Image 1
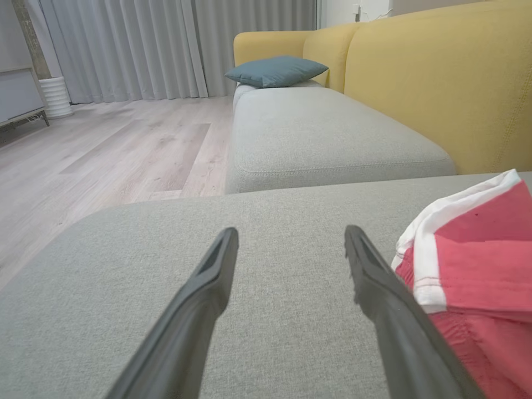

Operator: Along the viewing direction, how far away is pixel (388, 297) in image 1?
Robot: 0.2 feet.
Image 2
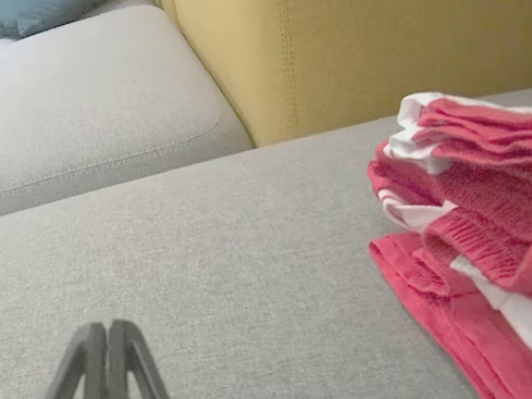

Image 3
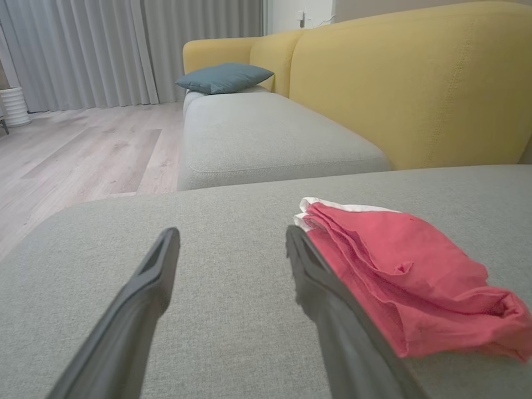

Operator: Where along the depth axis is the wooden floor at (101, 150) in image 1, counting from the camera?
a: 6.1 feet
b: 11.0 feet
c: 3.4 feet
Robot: a: 6.1 feet
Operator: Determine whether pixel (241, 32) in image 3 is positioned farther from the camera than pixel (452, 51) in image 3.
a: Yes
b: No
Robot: a: Yes
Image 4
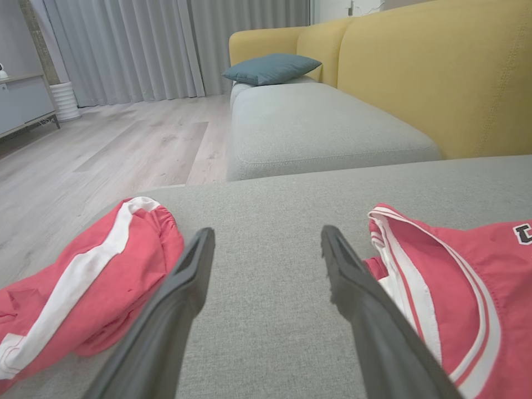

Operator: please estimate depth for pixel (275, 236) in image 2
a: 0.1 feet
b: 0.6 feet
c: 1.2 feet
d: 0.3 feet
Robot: c: 1.2 feet
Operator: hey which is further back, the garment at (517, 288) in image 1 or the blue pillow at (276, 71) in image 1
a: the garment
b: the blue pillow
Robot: b: the blue pillow
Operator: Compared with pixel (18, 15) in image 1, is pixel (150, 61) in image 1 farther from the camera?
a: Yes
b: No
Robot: a: Yes
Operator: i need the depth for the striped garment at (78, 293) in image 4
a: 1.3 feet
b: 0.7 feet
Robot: b: 0.7 feet
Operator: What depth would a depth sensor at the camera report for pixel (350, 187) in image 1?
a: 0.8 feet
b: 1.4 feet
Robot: b: 1.4 feet
